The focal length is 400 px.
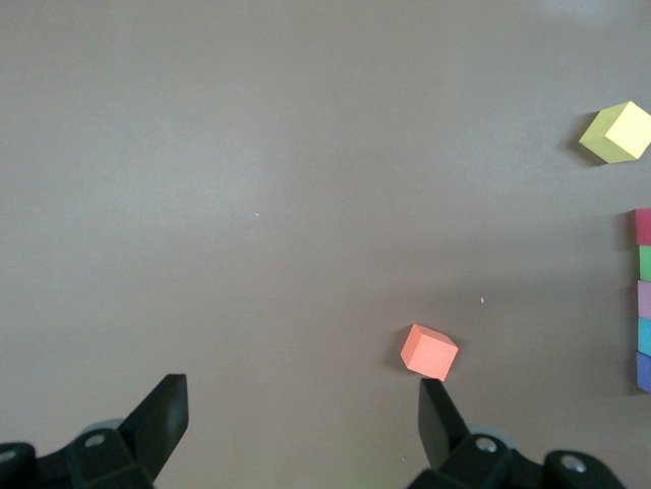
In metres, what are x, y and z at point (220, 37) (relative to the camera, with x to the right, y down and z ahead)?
(-0.169, -0.330, 0.611)

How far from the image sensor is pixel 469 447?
0.104 meters

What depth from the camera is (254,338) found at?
663 mm

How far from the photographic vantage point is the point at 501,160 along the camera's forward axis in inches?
25.09

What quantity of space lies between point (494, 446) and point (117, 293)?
2.219 feet

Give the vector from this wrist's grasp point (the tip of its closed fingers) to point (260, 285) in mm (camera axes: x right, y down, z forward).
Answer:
(-102, -1, 489)

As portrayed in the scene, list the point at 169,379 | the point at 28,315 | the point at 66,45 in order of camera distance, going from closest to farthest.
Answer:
the point at 169,379 → the point at 66,45 → the point at 28,315

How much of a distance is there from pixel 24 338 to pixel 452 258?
0.729 metres

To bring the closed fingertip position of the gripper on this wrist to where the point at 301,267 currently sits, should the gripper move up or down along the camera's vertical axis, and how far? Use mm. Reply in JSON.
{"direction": "up", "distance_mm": 32}

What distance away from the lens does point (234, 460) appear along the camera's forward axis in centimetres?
68.7

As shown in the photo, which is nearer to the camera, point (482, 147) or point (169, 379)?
point (169, 379)

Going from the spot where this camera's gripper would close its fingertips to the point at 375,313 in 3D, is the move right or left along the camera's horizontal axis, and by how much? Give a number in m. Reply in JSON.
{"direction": "right", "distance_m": 0.089}

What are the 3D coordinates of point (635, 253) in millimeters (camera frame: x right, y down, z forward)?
(515, 7, 656)

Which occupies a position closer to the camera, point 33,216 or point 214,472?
point 33,216

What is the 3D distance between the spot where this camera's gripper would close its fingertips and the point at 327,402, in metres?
0.551

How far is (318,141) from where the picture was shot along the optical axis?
2.066 ft

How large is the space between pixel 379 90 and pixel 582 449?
2.330ft

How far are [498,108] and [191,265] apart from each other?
1.833 feet

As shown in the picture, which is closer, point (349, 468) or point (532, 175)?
point (532, 175)

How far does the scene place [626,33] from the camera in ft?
2.027

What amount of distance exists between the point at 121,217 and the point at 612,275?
823 mm

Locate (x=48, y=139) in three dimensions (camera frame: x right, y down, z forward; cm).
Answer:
(-44.8, -17.5, 62.4)

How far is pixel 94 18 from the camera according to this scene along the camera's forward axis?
60.6 cm

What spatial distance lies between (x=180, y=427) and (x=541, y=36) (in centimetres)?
73.3

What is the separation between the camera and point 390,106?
626mm

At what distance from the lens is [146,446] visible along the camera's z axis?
119mm

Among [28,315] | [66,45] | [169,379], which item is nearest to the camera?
[169,379]
